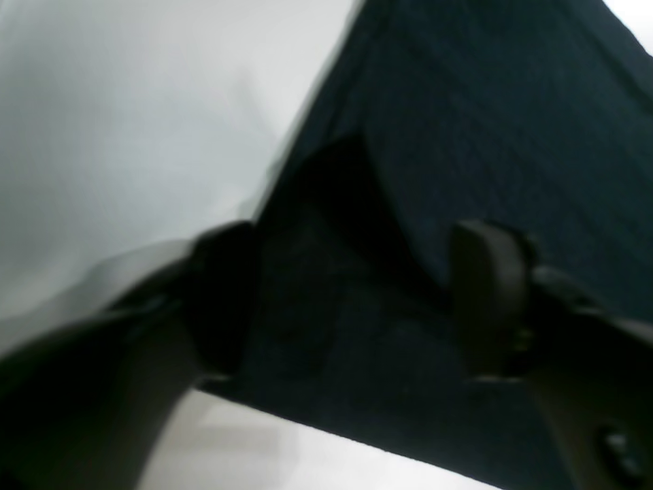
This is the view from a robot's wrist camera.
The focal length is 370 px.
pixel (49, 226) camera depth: 5.4 in
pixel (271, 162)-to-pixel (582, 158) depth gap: 2.5 in
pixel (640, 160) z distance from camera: 9.7 in
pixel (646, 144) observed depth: 9.8 in
